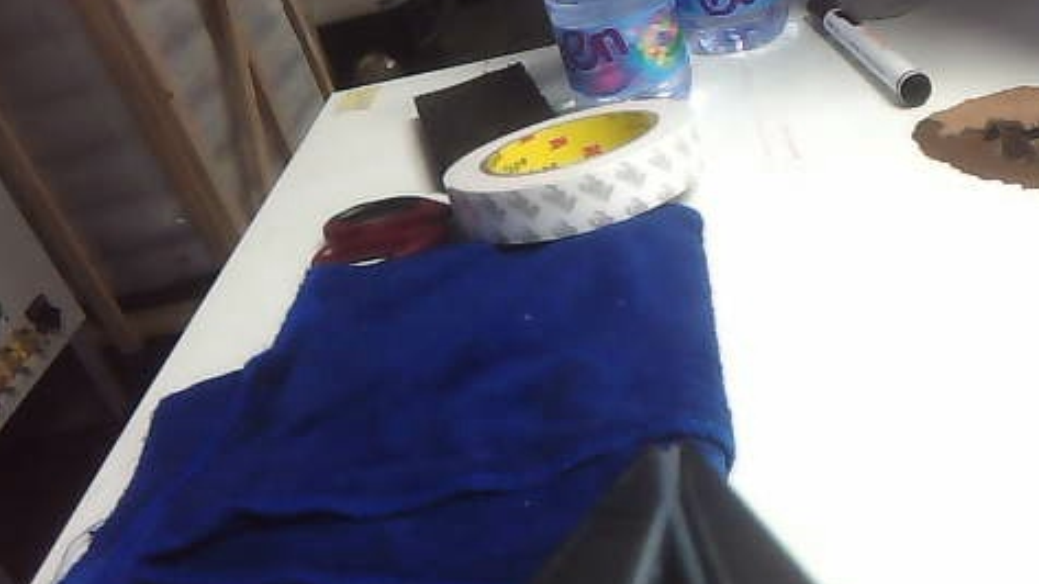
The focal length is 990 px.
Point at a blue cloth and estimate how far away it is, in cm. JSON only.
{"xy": [337, 501], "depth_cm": 29.7}
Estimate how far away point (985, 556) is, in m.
0.253
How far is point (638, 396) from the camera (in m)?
0.311
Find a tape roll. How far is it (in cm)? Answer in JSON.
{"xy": [576, 172], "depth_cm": 40.3}
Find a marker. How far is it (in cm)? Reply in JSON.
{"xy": [908, 84], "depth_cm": 47.0}
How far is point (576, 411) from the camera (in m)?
0.311
